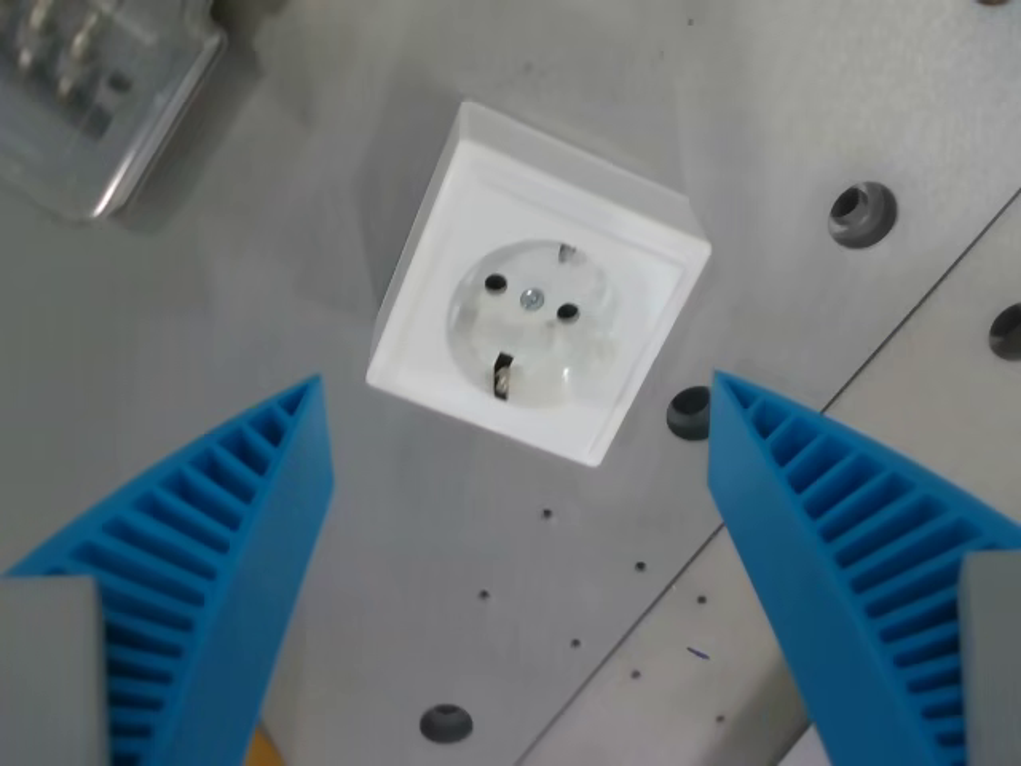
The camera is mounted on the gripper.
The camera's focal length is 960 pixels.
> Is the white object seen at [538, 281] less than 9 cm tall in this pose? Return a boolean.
true
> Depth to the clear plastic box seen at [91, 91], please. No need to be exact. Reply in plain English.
About 22 cm.
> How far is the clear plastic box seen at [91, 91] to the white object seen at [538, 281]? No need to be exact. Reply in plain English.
roughly 11 cm
